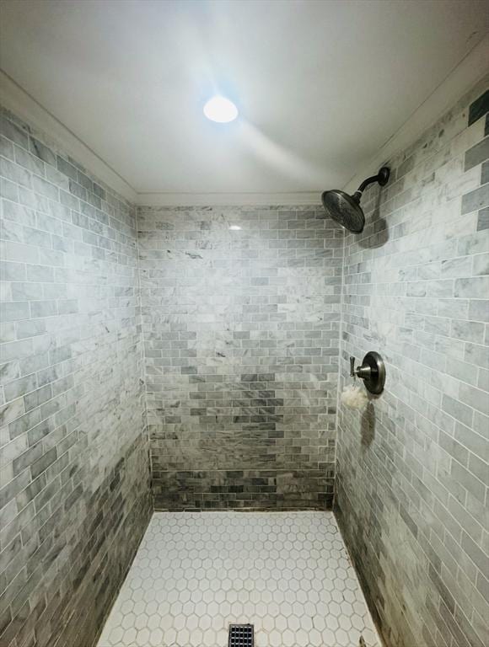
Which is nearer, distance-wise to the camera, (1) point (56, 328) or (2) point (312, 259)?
(1) point (56, 328)

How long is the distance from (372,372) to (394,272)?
52cm

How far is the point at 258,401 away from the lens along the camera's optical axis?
201 cm

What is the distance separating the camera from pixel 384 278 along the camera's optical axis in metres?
1.31

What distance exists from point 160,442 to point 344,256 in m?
2.03

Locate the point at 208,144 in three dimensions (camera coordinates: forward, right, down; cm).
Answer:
(117, -16, -82)

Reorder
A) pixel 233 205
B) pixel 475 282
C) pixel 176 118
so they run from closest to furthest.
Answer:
1. pixel 475 282
2. pixel 176 118
3. pixel 233 205

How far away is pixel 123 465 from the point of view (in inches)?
64.7

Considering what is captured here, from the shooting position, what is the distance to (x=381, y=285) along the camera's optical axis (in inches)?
53.0

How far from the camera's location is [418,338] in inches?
40.9

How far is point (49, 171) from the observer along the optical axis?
1055 mm

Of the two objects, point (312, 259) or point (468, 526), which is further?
point (312, 259)

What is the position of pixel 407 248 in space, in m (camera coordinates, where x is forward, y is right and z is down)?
(1.12, 0.71, -0.33)

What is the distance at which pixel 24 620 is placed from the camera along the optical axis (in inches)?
34.9

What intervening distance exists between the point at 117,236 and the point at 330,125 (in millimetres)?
1315

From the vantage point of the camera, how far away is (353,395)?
1.46 meters

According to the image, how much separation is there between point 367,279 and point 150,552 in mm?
2328

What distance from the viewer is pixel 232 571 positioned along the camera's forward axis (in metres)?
1.63

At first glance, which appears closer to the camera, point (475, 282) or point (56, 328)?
point (475, 282)

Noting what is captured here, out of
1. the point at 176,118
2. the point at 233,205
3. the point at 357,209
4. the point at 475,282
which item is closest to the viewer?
the point at 475,282

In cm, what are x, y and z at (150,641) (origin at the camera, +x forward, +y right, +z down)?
(131, -48, 163)

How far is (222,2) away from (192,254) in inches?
54.4

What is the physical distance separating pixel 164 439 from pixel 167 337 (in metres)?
0.83
